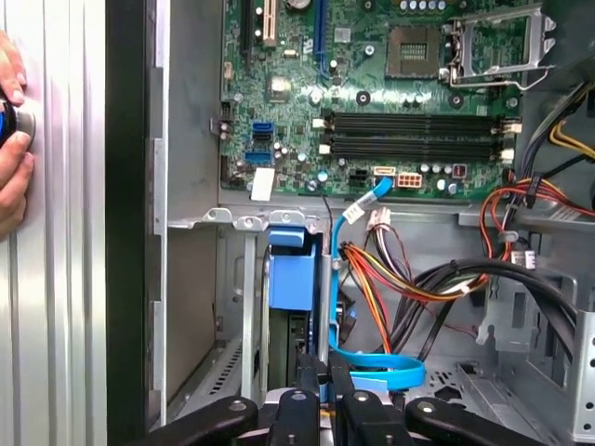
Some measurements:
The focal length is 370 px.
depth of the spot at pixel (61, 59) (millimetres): 341
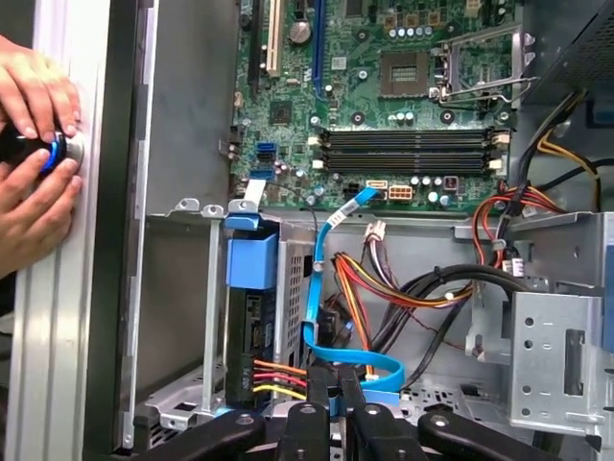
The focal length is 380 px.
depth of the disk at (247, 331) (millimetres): 208
